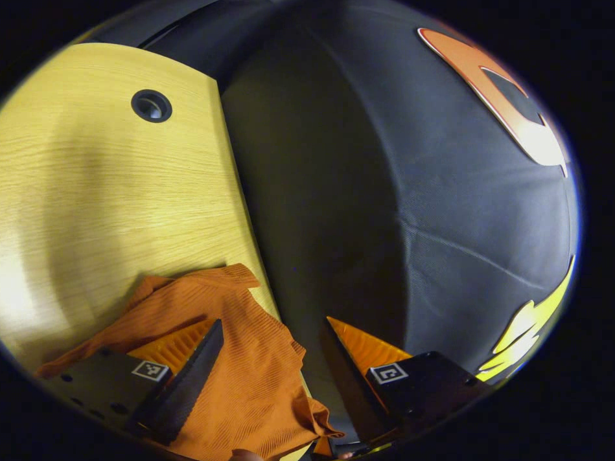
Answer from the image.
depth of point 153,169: 14.0 cm
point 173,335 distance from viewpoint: 9.0 cm
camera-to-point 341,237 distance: 18.1 cm
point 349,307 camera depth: 18.4 cm
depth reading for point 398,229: 15.0 cm
